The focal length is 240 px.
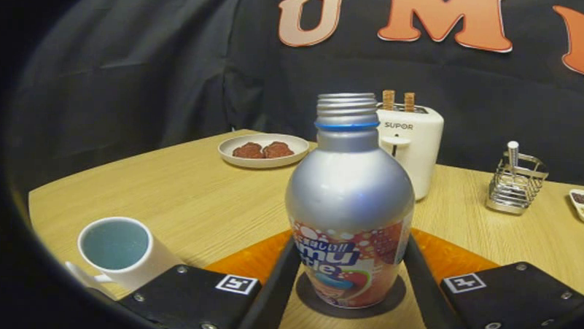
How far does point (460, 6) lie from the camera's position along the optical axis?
1.330 ft

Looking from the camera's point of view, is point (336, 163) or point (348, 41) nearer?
point (336, 163)

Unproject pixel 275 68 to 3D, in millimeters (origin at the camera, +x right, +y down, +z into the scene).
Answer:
(-88, -458, 932)

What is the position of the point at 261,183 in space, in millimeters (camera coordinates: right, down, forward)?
(-59, 41, 450)

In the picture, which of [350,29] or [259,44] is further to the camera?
[259,44]

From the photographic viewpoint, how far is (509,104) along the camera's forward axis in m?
0.438

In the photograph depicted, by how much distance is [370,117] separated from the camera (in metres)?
0.099

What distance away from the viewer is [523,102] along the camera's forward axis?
1.325ft

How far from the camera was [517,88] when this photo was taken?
0.403 m

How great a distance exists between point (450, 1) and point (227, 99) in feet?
3.140

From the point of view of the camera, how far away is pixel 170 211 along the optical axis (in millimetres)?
342

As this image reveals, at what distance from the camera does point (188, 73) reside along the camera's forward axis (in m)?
0.861

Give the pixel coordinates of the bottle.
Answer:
[350, 200]

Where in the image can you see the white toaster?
(410, 152)

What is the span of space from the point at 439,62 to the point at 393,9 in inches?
9.86

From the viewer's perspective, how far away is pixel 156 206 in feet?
1.151

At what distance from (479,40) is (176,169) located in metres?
0.884

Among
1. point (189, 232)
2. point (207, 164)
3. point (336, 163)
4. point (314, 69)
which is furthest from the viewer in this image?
point (314, 69)

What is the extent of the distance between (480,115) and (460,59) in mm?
201
